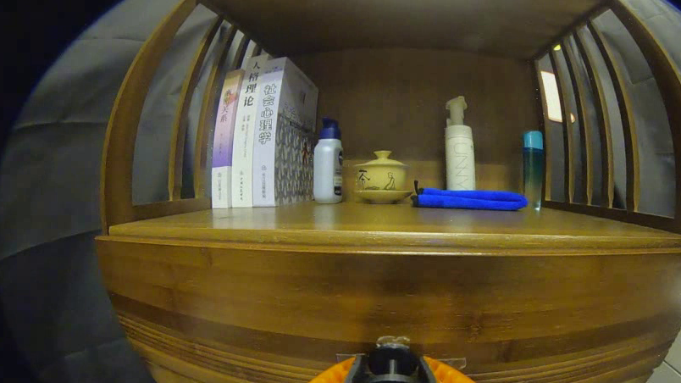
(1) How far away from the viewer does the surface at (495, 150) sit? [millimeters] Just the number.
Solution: 440
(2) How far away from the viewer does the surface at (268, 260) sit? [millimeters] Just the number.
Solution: 140
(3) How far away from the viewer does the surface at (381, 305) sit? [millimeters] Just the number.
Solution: 125
